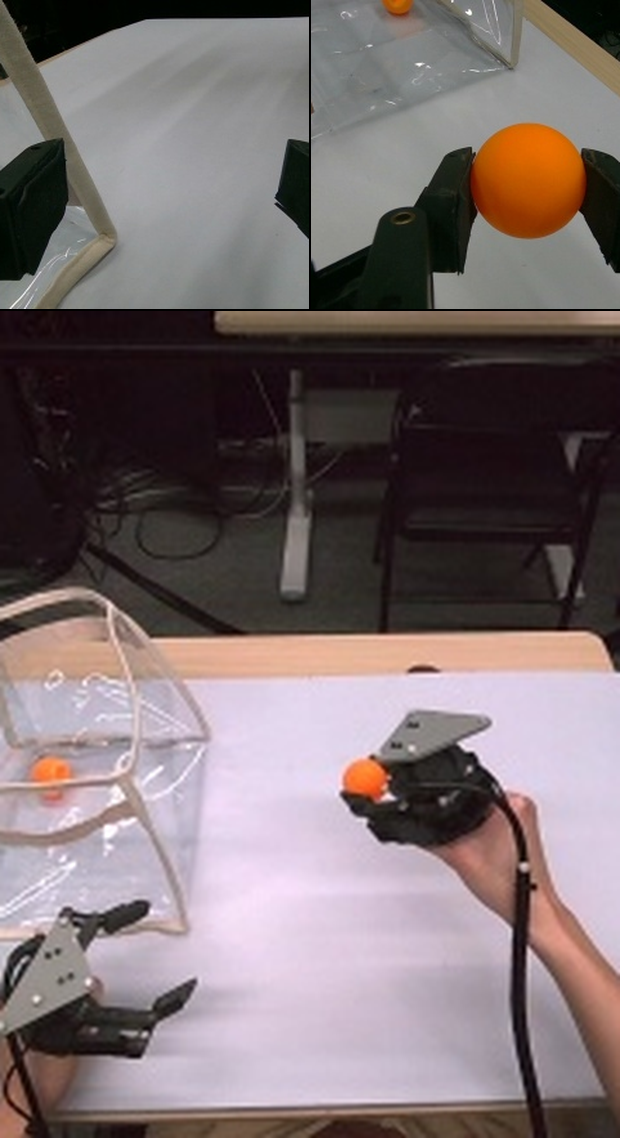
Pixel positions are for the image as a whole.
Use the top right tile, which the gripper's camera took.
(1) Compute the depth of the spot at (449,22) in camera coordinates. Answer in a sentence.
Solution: Relative to the camera, the spot at (449,22) sits at a depth of 38.5 cm.
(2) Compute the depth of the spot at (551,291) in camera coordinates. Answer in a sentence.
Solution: Relative to the camera, the spot at (551,291) sits at a depth of 20.4 cm.
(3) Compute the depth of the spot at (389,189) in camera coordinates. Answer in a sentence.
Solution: Relative to the camera, the spot at (389,189) sits at a depth of 24.3 cm.
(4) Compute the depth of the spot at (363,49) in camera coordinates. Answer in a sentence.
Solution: Relative to the camera, the spot at (363,49) sits at a depth of 33.8 cm.
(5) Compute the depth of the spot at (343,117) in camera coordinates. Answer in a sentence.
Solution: Relative to the camera, the spot at (343,117) sits at a depth of 28.1 cm.
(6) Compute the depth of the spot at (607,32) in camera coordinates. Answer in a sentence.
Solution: Relative to the camera, the spot at (607,32) sits at a depth of 156.6 cm.
